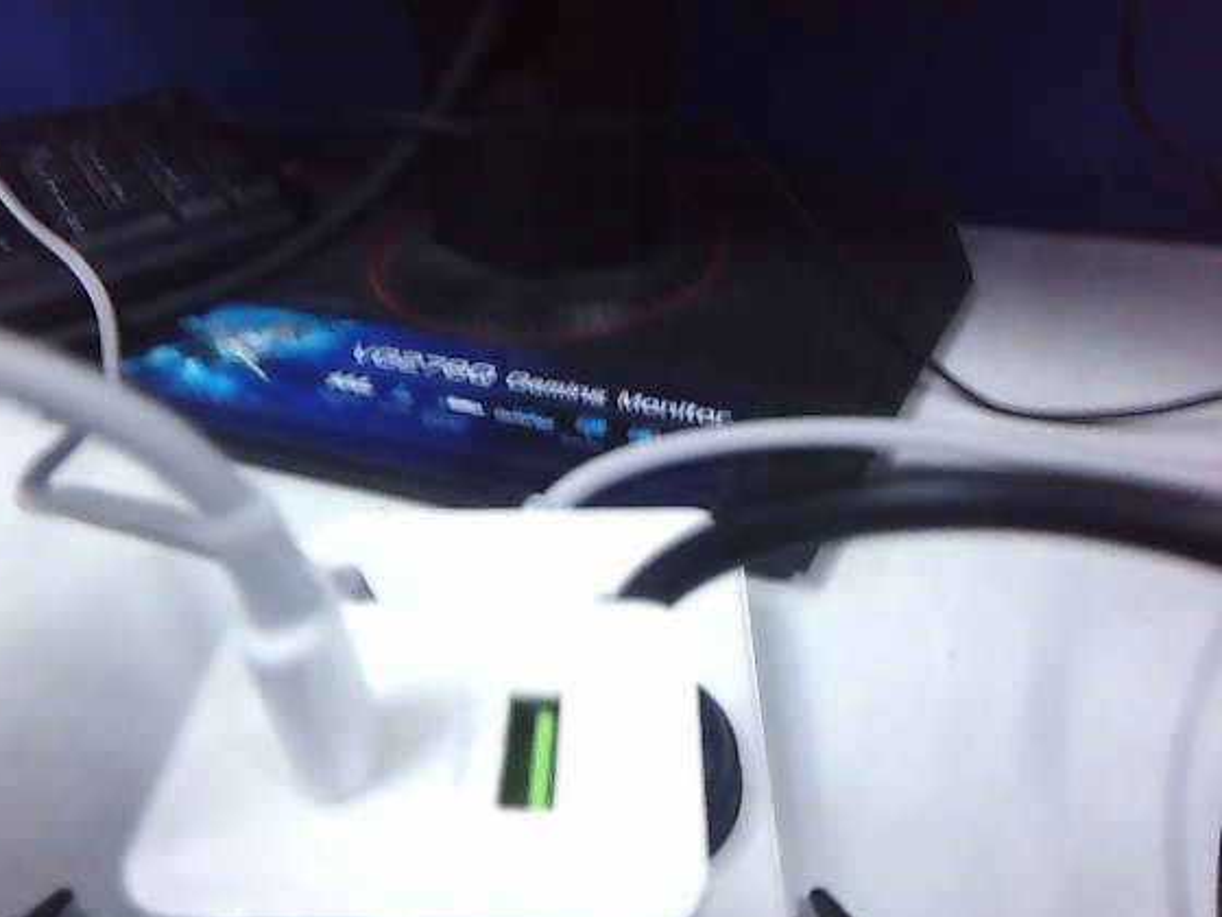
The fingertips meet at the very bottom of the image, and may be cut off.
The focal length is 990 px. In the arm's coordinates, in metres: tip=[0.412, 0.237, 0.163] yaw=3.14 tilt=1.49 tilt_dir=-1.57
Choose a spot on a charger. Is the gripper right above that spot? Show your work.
Charger: pixel (448, 798)
Where the gripper would land: (443, 907)
Gap right in the picture: about 0.004 m
Gap up in the picture: about -0.006 m (measured in the arm's xy plane; from this camera angle, the point appears above the landing spot)
Picture right, in the arm's axes = (cos(yaw), sin(yaw)) = (cos(3.14), sin(3.14)) = (-1.000, 0.002)
Picture up, in the arm's axes = (-sin(yaw), cos(yaw)) = (-0.002, -1.000)
Move = gap right * picture right + gap up * picture up = 0.004 * (-1.000, 0.002) + (-0.006) * (-0.002, -1.000) = (-0.004, 0.006) m
New position = tip + move = (0.412, 0.237) + (-0.004, 0.006) = (0.408, 0.243) m
Length of the move = sqrt((-0.004)^2 + 0.006^2) = 0.007 m
Lined up (within 0.02 m)? 0.007 < 0.02, so yes
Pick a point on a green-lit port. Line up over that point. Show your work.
Green-lit port: pixel (529, 752)
Where the gripper would land: (443, 907)
Gap right in the picture: about 0.010 m
Gap up in the picture: about -0.002 m
Picture right, in the arm's axes = (cos(yaw), sin(yaw)) = (cos(3.14), sin(3.14)) = (-1.000, 0.002)
Picture up, in the arm's axes = (-sin(yaw), cos(yaw)) = (-0.002, -1.000)
Move = gap right * picture right + gap up * picture up = 0.010 * (-1.000, 0.002) + (-0.002) * (-0.002, -1.000) = (-0.010, 0.002) m
New position = tip + move = (0.412, 0.237) + (-0.010, 0.002) = (0.402, 0.239) m
Length of the move = sqrt((-0.010)^2 + 0.002^2) = 0.010 m
Lined up to begin with (within 0.02 m)? 0.010 < 0.02, so yes
